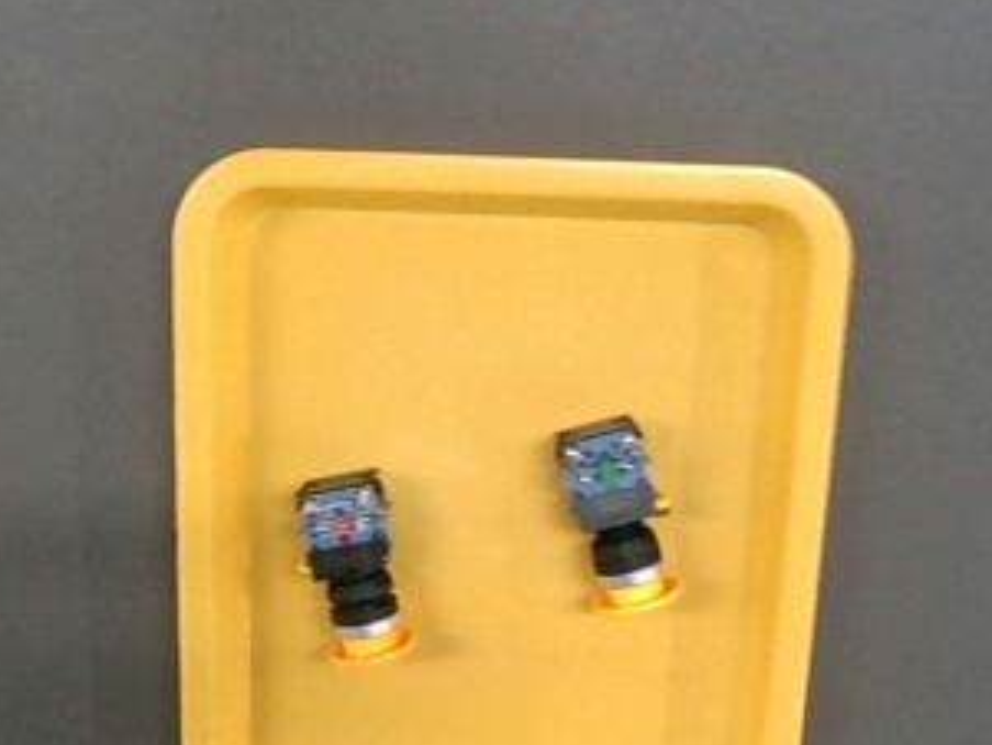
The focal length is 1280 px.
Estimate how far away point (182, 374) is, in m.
0.516
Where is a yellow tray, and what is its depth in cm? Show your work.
Location: (403, 314)
Opposite edges: (180, 528), (819, 554)
Size in pixels = sqrt((819 - 180)**2 + (554 - 528)**2) = 640 px
Physical size ~ 26.5 cm
Distance = focal length * physical size / size in pixels = 1280 * 26.5 / 640 = 53.0 cm
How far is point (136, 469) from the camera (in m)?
0.553
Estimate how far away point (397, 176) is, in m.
0.498
